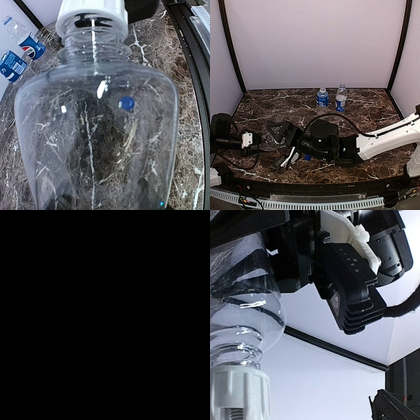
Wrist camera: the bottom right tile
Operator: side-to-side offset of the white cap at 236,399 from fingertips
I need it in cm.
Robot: left 2.5
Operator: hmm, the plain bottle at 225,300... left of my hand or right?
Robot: left
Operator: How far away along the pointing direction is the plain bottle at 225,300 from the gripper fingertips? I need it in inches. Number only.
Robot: 0.7
